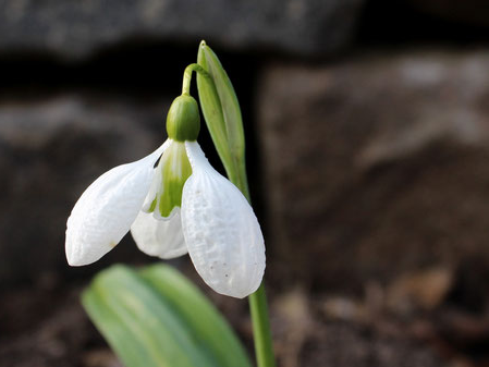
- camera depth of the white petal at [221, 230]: 146 mm
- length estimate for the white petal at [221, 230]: 23 mm
